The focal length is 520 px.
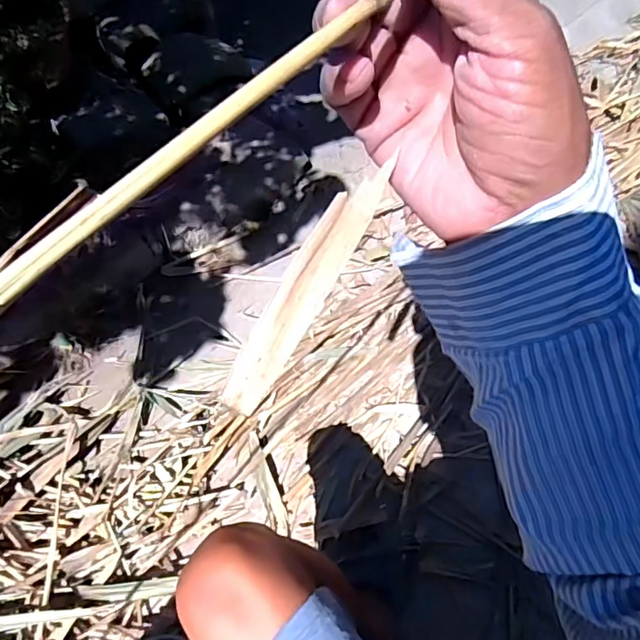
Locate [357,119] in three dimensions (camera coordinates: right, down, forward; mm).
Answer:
(16, -86, 222)

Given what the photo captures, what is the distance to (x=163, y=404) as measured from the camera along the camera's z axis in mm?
1068

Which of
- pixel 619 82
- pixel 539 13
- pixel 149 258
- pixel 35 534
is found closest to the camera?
pixel 539 13

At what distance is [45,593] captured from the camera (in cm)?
80.6

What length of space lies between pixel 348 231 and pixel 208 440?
819mm

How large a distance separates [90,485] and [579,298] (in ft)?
3.223

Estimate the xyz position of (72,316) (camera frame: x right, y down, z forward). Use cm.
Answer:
(-57.4, -0.7, 119.7)

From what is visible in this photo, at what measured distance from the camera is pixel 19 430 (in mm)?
1019

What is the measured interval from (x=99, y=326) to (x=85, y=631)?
663 mm

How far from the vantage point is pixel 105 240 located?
47.89 inches

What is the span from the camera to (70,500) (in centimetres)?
91.6

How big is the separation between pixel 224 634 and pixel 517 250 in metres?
0.380

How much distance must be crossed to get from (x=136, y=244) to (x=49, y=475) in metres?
0.563

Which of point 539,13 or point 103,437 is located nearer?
point 539,13

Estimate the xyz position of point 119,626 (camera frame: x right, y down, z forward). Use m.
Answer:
(-0.318, 0.484, 0.816)

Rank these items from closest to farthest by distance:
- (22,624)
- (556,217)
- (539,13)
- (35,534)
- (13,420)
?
(539,13), (556,217), (22,624), (35,534), (13,420)

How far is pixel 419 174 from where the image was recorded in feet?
0.701

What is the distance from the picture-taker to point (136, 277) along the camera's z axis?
1.267m

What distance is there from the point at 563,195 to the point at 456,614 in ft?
2.575

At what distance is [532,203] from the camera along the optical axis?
0.195 metres

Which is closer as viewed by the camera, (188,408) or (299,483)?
(299,483)

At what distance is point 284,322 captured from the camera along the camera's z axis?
0.198 metres

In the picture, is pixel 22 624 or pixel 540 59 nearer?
pixel 540 59
